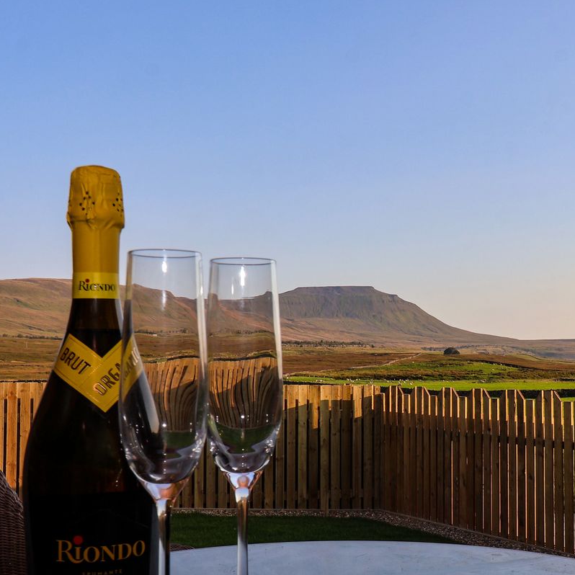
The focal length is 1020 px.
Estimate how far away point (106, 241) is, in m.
0.668
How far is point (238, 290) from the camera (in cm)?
63.7
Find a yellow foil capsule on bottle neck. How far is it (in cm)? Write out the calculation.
Location: (95, 230)
Endpoints: (95, 166), (96, 297)
Size in the image = sqrt((96 - 95)**2 + (297 - 166)**2) = 131 px
Physical size ~ 8.5 cm
Distance = focal length * physical size / size in the image = 1020 * 8.5 / 131 = 66.2 cm
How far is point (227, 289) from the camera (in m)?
0.634
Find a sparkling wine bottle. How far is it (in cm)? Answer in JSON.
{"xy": [86, 452], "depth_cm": 67.1}
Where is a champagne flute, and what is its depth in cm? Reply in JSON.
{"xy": [163, 428], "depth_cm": 62.1}
